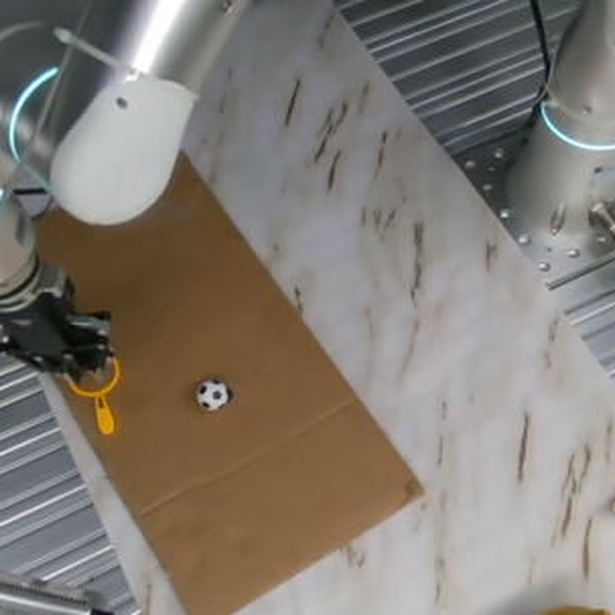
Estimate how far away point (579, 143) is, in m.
1.076
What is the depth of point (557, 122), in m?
1.077
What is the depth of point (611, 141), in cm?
106.8
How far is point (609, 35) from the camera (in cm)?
93.4
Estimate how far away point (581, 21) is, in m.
0.970
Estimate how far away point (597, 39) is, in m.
0.955
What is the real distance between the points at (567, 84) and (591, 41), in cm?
6.9
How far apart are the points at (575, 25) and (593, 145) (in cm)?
14.4
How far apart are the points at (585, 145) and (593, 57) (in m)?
0.122
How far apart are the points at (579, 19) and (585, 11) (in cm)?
1.8
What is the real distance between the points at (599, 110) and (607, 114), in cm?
1.1
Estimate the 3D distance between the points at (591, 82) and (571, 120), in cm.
6.4
